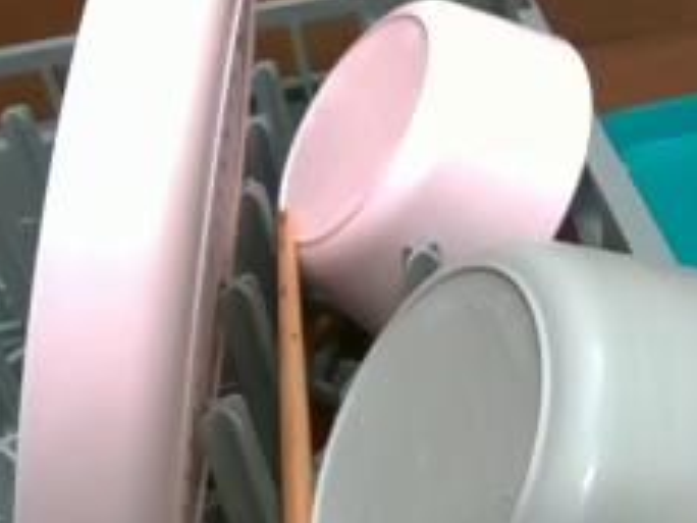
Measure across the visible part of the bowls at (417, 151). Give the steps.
Real span ~ 10.1 cm
Edge pixels: (294, 215), (585, 66)
Span in pixels = sqrt((585 - 294)**2 + (215 - 66)**2) = 327 px
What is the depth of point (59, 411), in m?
0.148
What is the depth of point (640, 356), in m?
0.174
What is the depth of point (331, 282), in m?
0.297
